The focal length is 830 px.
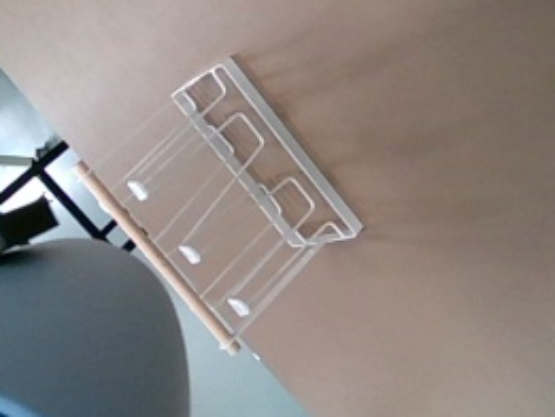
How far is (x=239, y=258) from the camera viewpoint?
111.1 centimetres

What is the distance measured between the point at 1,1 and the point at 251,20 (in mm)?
486

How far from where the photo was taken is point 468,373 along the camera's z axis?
94.3 centimetres

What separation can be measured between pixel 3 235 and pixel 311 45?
520 mm

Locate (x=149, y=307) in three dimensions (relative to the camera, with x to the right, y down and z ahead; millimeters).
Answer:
(-31, 24, 198)

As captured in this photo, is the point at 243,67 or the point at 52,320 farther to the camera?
the point at 243,67

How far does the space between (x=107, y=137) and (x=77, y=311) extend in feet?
3.323

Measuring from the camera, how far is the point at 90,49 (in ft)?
3.284

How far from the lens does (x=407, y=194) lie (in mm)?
780

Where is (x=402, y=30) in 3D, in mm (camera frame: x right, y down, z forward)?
(96, -136, 631)

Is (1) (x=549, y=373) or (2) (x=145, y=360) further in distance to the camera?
(1) (x=549, y=373)

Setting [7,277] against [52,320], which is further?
[7,277]

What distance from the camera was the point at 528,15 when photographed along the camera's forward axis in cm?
54.4

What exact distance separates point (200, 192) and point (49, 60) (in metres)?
0.280

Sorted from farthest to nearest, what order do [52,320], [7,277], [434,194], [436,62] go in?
[434,194]
[436,62]
[7,277]
[52,320]

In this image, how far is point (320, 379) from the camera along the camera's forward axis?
1.272 meters

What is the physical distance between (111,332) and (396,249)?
708 mm

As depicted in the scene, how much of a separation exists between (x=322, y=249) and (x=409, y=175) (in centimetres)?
23.5

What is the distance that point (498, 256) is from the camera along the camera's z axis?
0.754 m

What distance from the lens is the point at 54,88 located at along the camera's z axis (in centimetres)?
115.9

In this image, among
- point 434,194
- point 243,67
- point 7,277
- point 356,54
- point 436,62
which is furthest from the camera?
point 243,67

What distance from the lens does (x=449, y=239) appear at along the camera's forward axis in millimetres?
783

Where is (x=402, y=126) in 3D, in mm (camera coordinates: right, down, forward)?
(107, -71, 711)
